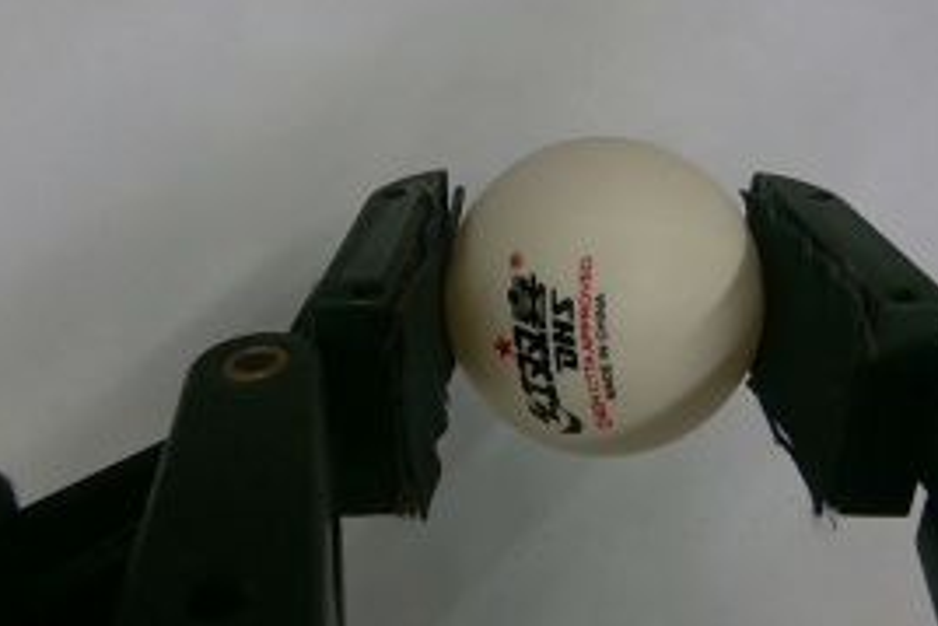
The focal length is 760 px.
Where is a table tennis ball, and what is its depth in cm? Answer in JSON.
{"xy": [603, 271], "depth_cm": 7.5}
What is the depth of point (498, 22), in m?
0.182
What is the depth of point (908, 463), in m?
0.075
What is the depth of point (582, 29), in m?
0.183
